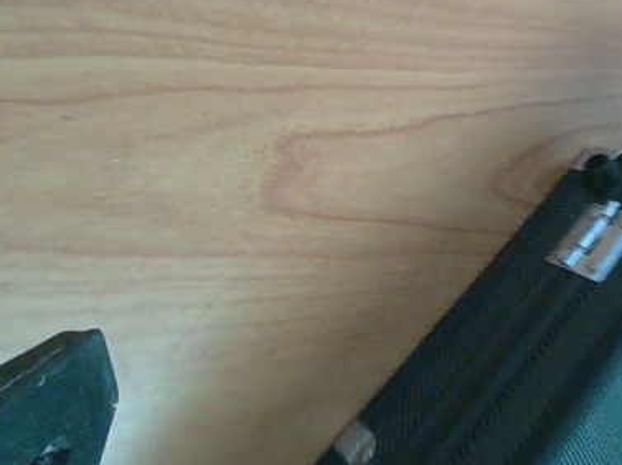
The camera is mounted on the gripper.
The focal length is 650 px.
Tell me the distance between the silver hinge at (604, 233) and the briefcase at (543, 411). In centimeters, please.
6.8 centimeters
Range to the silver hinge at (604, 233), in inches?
8.9 inches
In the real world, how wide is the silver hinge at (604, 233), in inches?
0.8 inches
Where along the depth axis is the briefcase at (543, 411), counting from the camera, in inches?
7.3 inches
